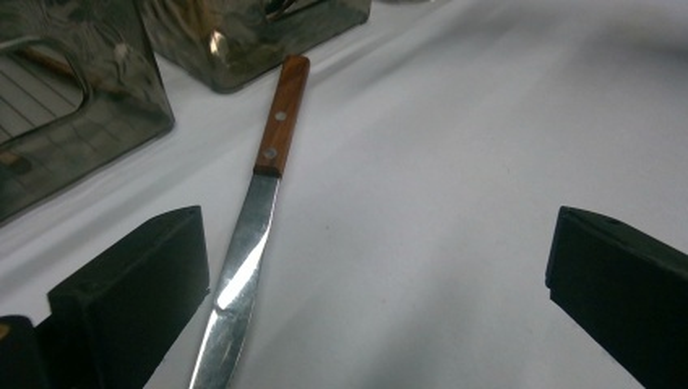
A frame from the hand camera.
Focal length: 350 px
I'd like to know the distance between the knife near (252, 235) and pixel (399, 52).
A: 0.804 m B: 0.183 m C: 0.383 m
B

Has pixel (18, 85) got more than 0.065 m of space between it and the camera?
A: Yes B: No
A

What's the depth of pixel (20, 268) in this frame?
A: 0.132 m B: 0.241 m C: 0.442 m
A

